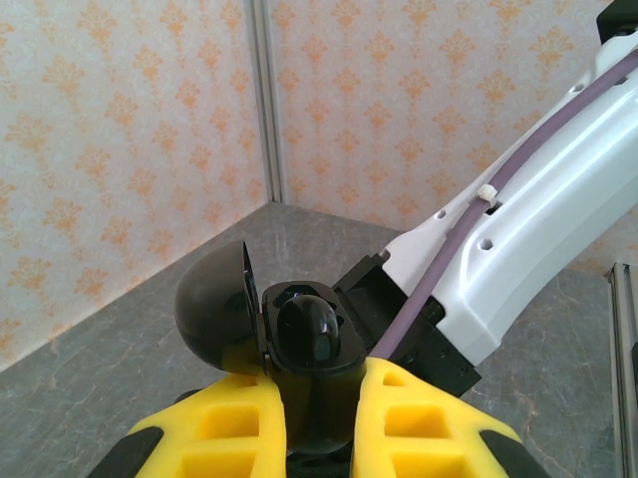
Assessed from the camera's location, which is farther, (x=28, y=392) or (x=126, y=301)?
(x=126, y=301)

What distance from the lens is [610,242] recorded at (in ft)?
2.20

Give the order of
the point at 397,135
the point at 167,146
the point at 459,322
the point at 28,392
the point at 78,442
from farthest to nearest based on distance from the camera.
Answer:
the point at 397,135
the point at 167,146
the point at 28,392
the point at 78,442
the point at 459,322

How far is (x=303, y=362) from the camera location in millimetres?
76

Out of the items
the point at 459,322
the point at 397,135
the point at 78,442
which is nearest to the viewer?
the point at 459,322

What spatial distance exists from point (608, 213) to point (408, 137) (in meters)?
0.62

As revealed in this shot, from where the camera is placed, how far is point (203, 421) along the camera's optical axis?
6.6 centimetres

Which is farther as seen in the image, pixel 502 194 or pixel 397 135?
pixel 397 135

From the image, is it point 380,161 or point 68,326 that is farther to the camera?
point 380,161

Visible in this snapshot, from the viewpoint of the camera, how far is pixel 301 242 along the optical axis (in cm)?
79.4

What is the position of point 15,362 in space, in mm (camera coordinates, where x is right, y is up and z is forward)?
(-432, -178, 561)

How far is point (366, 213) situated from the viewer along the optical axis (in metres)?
0.91

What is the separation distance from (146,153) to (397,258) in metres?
0.61

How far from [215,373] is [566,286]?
56.0cm

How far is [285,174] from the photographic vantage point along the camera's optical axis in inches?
38.71

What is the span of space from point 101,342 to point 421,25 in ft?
2.39

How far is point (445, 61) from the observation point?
2.222 ft

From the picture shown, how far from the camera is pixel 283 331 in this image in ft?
0.27

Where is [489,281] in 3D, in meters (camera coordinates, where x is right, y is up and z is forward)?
(0.079, -0.019, 0.175)

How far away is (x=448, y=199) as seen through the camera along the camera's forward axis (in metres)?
0.79

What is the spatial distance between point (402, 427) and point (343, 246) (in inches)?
27.79

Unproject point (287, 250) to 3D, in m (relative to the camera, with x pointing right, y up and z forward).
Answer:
(-0.052, -0.021, 0.769)

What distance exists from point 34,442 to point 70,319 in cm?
22.8
